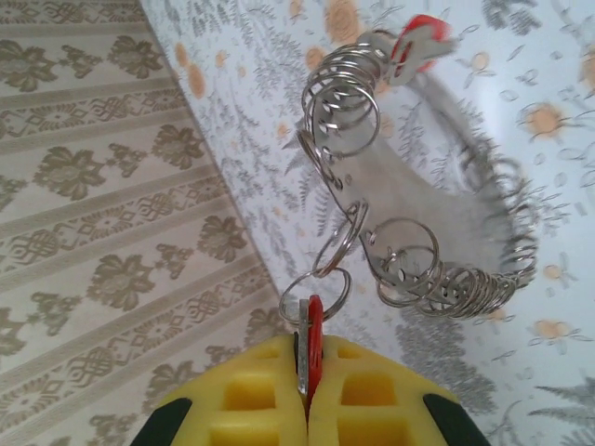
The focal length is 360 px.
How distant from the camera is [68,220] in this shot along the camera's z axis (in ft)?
1.336

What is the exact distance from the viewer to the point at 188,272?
46.2 centimetres

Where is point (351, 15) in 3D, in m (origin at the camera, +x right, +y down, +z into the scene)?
(0.037, -0.149, 0.258)

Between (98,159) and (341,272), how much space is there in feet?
1.071

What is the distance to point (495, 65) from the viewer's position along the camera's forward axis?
0.202 m

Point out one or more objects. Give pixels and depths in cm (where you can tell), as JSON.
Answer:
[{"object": "red key", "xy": [312, 346], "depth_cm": 7.6}, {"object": "keyring", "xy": [409, 269]}]

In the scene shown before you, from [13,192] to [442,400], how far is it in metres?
0.472

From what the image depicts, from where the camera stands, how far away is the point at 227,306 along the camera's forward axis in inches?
18.76

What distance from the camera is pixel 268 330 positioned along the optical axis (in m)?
0.498

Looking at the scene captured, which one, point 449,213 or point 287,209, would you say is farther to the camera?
point 287,209

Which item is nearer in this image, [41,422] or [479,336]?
[479,336]

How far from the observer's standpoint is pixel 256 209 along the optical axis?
1.463 feet

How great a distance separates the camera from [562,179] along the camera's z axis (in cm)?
19.7

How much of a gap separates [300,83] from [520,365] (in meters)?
0.280

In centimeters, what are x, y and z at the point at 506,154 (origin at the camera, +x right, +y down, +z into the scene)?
(12.2, -4.1, 21.4)

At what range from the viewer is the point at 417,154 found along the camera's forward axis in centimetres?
25.7

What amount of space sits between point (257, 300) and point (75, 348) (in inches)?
8.58

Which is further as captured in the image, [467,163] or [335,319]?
[335,319]
